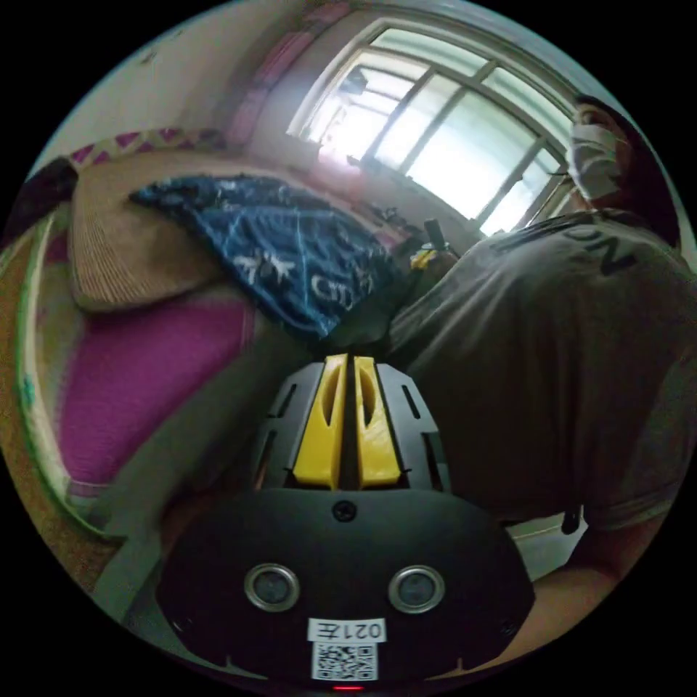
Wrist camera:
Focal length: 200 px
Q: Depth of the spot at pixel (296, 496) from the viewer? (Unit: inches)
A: ~1.9 in
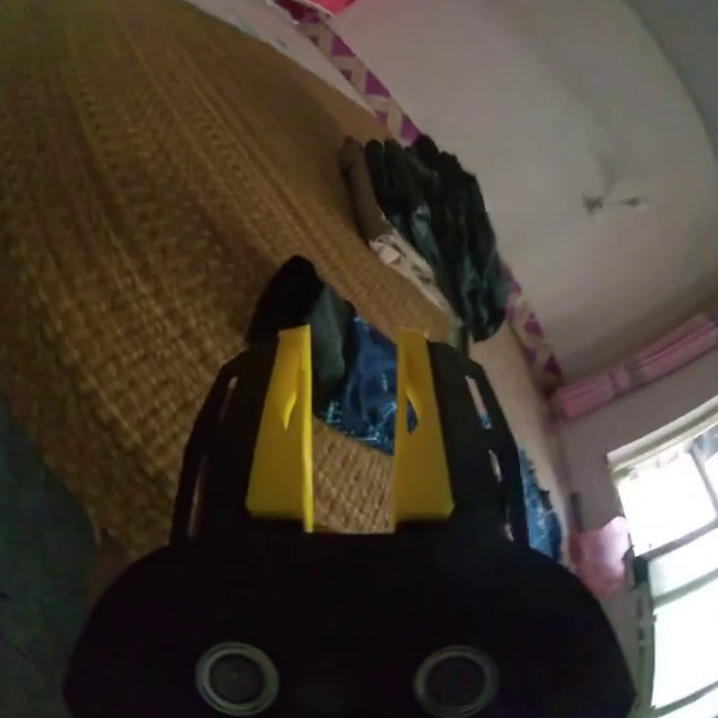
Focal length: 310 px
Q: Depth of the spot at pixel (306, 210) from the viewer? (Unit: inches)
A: ~20.2 in
